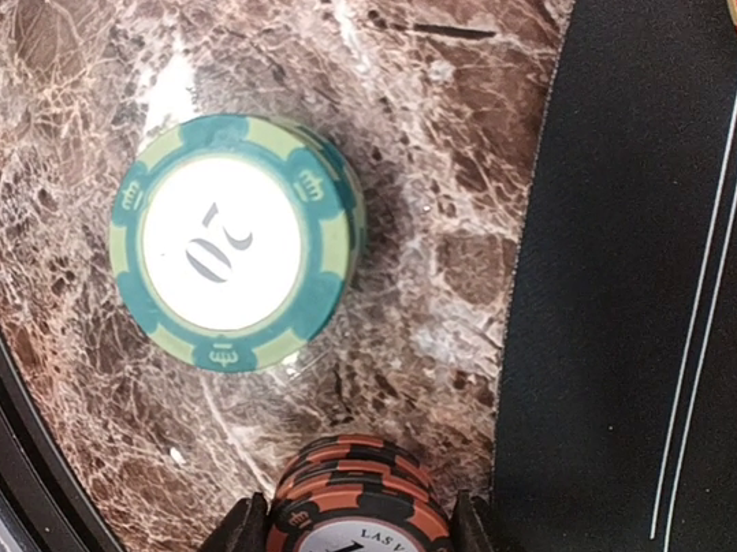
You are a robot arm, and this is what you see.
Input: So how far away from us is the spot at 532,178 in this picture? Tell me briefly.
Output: Looks like 8.8 cm.
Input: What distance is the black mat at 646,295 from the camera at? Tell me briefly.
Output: About 8.9 cm.
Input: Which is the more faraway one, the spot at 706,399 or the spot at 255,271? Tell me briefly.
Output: The spot at 706,399 is the more distant one.
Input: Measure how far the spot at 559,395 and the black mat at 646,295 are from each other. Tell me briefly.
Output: Somewhere around 2.9 cm.
